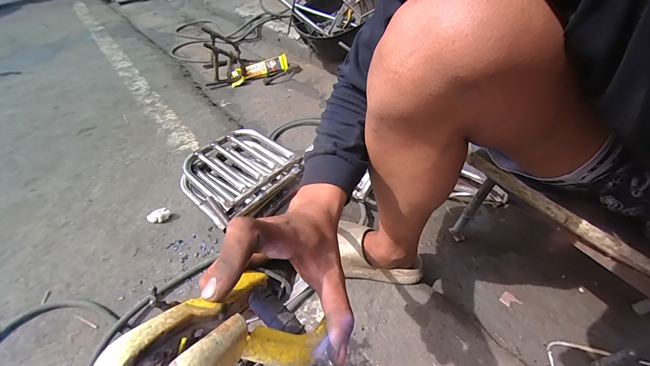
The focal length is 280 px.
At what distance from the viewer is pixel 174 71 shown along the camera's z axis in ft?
4.833

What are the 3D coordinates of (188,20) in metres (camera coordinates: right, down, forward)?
(-1.077, -1.281, 2.219)

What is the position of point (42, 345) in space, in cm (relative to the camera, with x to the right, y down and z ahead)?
(-55.8, 32.1, 55.6)

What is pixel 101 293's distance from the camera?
621 mm

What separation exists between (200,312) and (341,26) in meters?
1.272

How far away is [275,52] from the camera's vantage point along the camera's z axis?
152.8cm

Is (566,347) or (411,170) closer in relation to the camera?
(411,170)

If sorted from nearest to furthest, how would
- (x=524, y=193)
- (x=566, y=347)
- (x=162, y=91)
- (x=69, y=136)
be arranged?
(x=524, y=193), (x=566, y=347), (x=69, y=136), (x=162, y=91)

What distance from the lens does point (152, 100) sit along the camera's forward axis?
1226 millimetres

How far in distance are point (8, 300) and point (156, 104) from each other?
830mm

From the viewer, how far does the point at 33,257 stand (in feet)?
2.366

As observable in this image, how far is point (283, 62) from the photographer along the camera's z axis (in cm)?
139.5

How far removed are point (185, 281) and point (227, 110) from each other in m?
0.812

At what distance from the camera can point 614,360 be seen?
0.484m

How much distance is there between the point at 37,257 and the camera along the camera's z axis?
71.8 cm

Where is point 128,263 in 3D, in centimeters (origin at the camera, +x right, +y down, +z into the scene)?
(-46.7, 19.2, 67.1)

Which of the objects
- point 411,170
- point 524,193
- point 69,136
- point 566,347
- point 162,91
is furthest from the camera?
point 162,91

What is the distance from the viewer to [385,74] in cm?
24.4

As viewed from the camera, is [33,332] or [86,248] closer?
[33,332]

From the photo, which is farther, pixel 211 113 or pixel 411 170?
pixel 211 113

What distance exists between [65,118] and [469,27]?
5.077ft

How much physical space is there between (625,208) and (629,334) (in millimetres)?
388

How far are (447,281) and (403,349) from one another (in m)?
0.219
